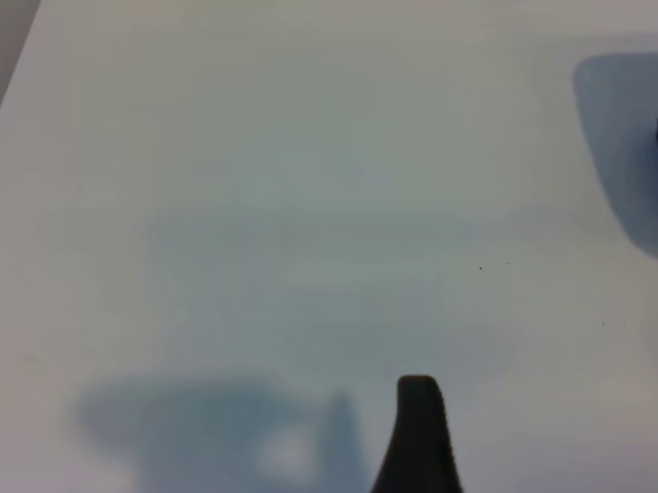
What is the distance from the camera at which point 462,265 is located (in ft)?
1.061

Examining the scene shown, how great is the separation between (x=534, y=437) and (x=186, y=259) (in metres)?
0.216

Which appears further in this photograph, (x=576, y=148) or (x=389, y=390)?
(x=576, y=148)

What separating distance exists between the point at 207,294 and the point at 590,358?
21.9 cm

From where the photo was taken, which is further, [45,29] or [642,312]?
[45,29]

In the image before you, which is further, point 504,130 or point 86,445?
point 504,130

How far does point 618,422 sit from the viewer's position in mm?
281

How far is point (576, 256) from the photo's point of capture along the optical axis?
328mm

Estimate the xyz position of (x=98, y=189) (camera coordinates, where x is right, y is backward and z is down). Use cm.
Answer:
(-15.2, -34.2, -2.8)

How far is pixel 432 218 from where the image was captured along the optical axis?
13.35 inches

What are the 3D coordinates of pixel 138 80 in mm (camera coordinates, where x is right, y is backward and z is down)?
(-143, -386, -110)

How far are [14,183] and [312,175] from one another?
0.622 feet

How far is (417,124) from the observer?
375 mm

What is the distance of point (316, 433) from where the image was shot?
0.273 meters

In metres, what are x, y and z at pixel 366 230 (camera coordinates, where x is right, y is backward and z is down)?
(0.019, -0.333, -0.001)

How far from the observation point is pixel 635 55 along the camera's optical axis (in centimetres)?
41.3

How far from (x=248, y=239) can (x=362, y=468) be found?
14.6 centimetres

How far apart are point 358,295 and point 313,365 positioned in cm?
4.9

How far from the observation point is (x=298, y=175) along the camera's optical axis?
35.1cm

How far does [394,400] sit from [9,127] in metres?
0.309

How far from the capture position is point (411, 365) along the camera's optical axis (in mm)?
292
